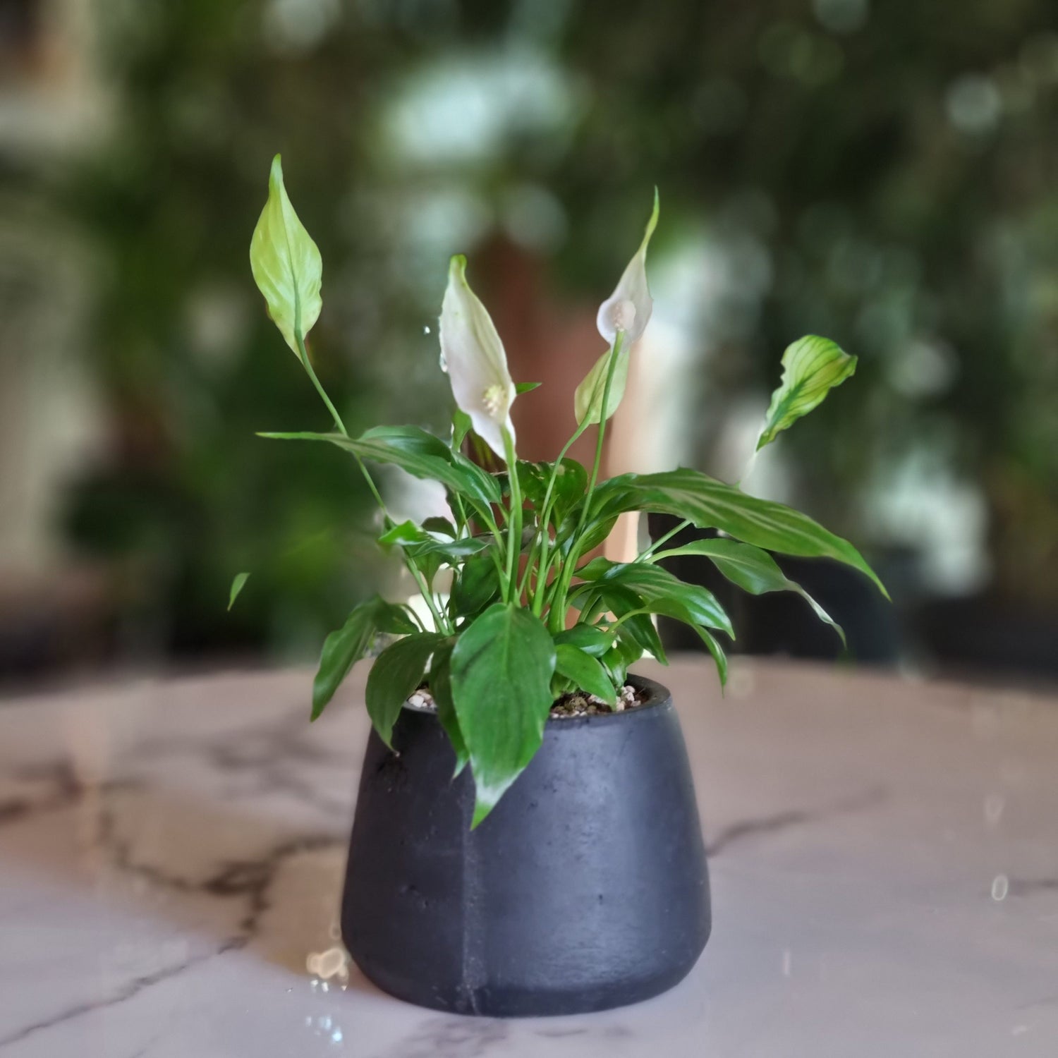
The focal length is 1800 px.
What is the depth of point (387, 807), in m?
0.659
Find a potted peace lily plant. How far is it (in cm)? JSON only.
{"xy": [530, 677], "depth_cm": 59.4}
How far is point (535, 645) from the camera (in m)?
0.603
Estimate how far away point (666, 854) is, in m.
0.659
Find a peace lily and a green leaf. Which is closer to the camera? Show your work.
Peace lily: at (567, 518), depth: about 67.3 cm
Green leaf: at (725, 514), depth: about 59.5 cm
Compare the depths: 59.5 < 67.3
Closer to the camera: green leaf
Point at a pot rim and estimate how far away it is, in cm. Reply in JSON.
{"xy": [562, 723], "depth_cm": 63.3}
